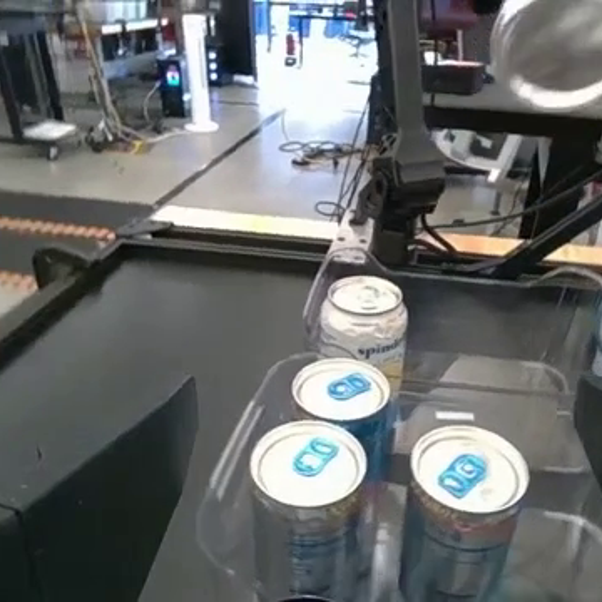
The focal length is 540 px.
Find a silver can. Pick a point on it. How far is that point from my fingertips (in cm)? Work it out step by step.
Where the fingertips would meet: pixel (397, 402), depth ≈ 11.0 cm
Silver can: pixel (363, 318), depth ≈ 38.9 cm
Forward = object depth - fingertip depth = 38.9 - 11.0 = 27.9 cm
Right of the fingertips ≈ 0.2 cm
Down from the fingertips ≈ -1.1 cm
Distance = sqrt(forward^2 + right^2 + down^2) = sqrt(27.9^2 + 0.2^2 + (-1.1)^2) = 27.9 cm
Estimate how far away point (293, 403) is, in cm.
28.6
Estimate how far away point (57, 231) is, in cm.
300.7
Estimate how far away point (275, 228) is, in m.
0.829
